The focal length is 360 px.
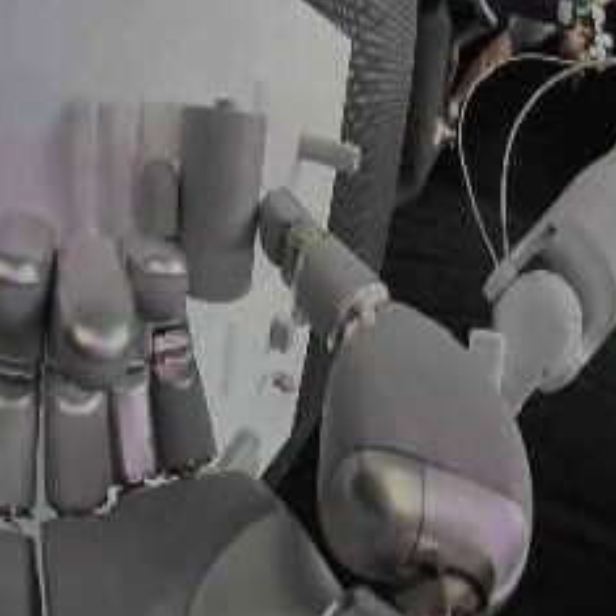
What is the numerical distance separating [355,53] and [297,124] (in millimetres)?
153

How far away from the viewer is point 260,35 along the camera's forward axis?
18.8cm

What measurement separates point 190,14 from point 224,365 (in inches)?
7.26

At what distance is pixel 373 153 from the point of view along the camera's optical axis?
50.5 centimetres

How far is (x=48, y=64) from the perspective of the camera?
0.280 ft

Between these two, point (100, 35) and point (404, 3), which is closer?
point (100, 35)

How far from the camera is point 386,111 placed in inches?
20.57

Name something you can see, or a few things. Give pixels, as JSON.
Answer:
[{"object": "upright grey cylinder", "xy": [221, 192]}]

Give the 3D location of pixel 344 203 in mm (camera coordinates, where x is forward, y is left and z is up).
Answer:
(431, -47, 102)

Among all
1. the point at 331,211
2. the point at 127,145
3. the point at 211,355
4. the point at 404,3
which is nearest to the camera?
the point at 127,145

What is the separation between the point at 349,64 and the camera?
338mm

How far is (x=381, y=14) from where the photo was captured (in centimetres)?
39.5

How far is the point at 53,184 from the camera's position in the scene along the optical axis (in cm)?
10.1

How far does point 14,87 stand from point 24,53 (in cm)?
1.0

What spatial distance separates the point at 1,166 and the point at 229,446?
258 mm

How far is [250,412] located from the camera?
32.3 centimetres

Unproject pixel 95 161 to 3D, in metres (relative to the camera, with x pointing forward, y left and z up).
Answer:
(0.115, 0.081, 0.046)

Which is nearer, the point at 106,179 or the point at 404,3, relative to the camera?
the point at 106,179
